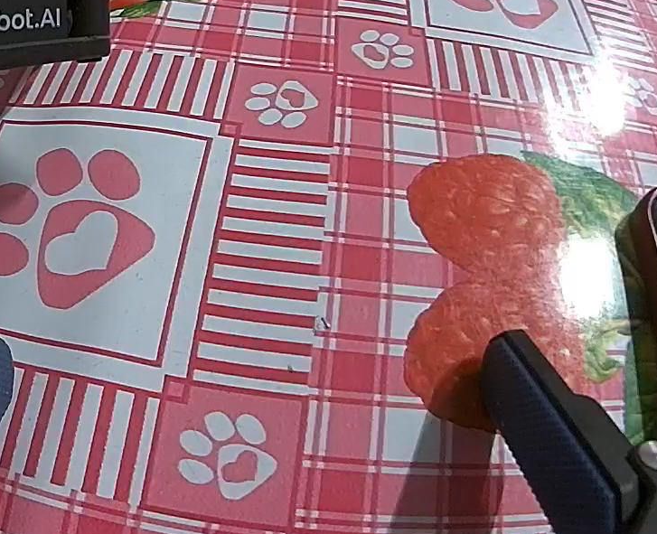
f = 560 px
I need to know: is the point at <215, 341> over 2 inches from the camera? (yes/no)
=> Yes.
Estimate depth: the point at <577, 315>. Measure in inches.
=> I'd say 5.2 inches.
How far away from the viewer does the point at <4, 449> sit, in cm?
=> The point at <4, 449> sits about 10.0 centimeters away.
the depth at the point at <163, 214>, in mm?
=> Around 131 millimeters.
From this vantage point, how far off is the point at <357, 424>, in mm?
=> Roughly 114 millimeters from the viewpoint.
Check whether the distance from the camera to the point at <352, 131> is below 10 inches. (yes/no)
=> Yes.
